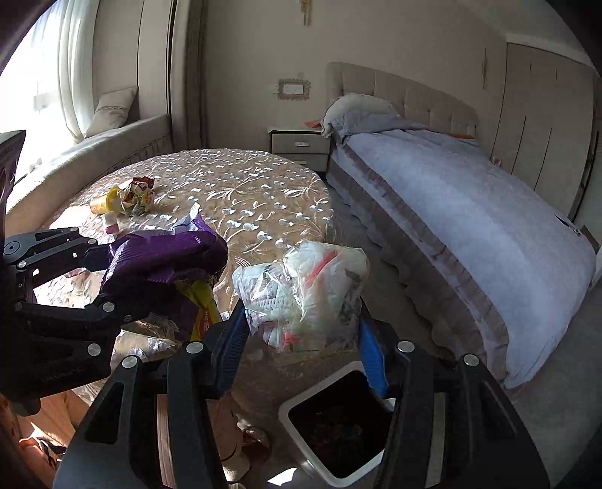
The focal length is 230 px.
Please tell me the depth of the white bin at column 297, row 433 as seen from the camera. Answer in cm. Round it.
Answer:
31 centimeters.
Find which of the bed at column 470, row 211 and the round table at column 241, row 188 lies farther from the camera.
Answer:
The bed.
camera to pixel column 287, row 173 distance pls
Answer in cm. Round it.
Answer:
54 centimeters.
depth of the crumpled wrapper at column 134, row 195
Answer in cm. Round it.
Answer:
33 centimeters.
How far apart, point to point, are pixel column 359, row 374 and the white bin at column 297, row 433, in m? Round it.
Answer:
0.18 meters.
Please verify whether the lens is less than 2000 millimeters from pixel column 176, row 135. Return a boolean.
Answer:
True
